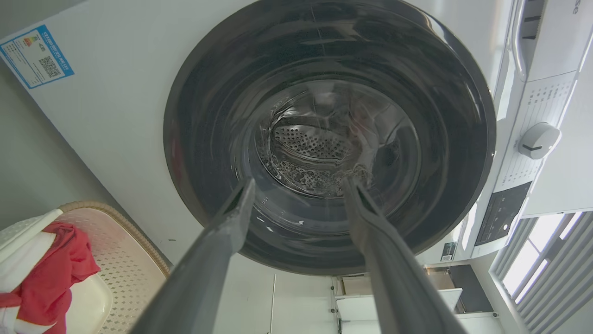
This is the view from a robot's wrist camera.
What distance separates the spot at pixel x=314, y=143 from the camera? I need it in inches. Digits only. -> 14.9
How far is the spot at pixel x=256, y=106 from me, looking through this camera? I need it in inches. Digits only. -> 12.6
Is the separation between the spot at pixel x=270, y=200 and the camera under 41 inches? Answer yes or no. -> yes
